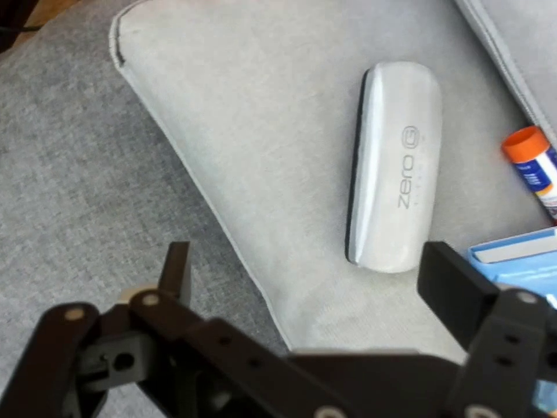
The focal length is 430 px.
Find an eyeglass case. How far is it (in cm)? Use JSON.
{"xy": [400, 169], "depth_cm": 31.7}
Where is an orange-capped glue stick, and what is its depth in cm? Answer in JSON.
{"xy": [550, 176], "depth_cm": 34.8}
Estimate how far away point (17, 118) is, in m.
0.538
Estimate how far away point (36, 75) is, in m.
0.558
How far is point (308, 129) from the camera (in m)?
0.342
